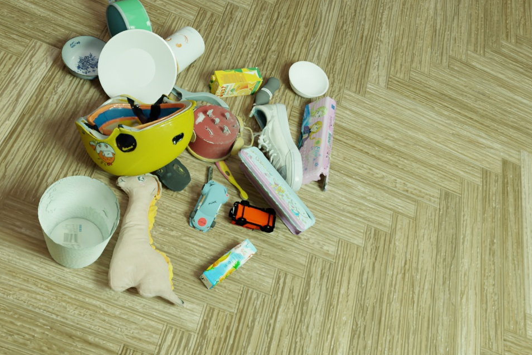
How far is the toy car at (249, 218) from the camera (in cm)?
110.8
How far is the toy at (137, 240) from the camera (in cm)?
102.4
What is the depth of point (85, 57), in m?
1.143
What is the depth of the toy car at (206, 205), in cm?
107.6
